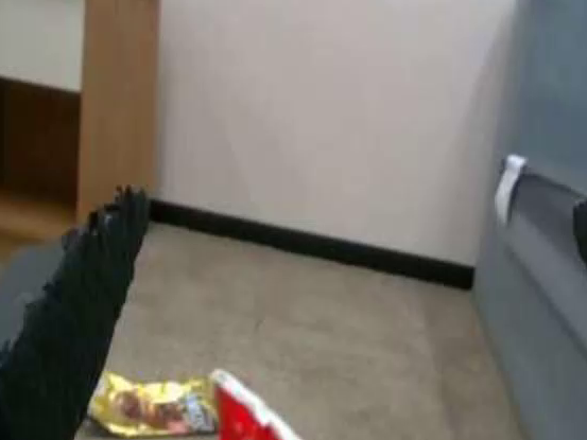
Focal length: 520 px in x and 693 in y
Q1. Quick one: depth of pixel column 376, row 358, in m?
A1. 0.93 metres

Q2. how far between pixel column 393, row 245 and pixel column 376, row 358
Report lengths in m.
A2. 0.41 metres

Q3. Range to pixel column 328, row 16, in m?
A3. 1.25 metres

Q4. Compare the depth of pixel column 430, row 129 and pixel column 261, row 373. Which is farther?
A4. Pixel column 430, row 129

Q5. Distance between pixel column 378, row 170 and pixel column 261, row 373 please
Report lengths in m.
A5. 0.59 metres

Q6. Estimate depth: pixel column 393, row 245. Report lengths in m.
A6. 1.30 metres

Q7. need distance pixel column 328, row 16 to pixel column 430, row 129
Report lengths in m.
A7. 0.32 metres

